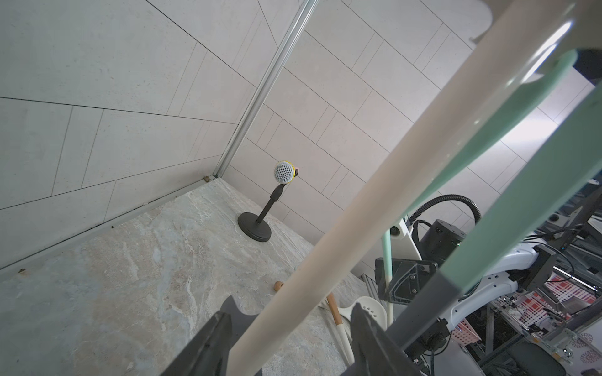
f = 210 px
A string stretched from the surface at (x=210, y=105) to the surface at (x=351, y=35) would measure 0.499 m.
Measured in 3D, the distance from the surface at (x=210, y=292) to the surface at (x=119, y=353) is 0.144 m.
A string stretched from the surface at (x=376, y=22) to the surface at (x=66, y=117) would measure 0.779 m.
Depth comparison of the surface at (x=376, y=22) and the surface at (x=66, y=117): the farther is the surface at (x=376, y=22).
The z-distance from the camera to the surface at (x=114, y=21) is 0.221 m.
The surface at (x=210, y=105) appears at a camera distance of 0.492 m.
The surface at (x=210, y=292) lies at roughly 0.377 m from the camera.
